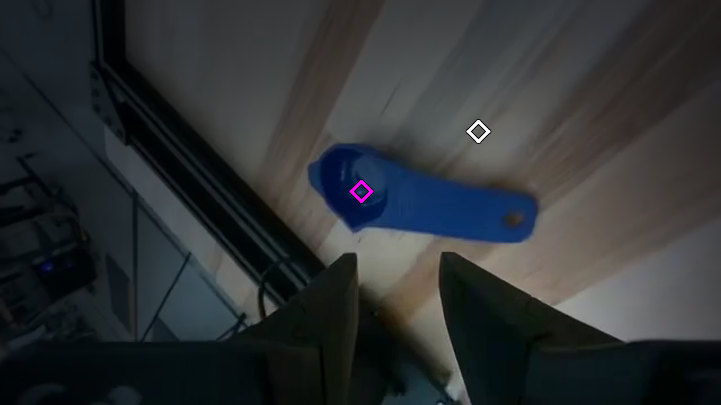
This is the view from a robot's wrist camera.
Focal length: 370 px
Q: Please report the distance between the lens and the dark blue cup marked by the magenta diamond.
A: Maybe 239 millimetres.
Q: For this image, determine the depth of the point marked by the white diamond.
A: About 186 millimetres from the camera.
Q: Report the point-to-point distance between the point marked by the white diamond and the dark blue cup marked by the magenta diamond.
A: Looks like 85 millimetres.
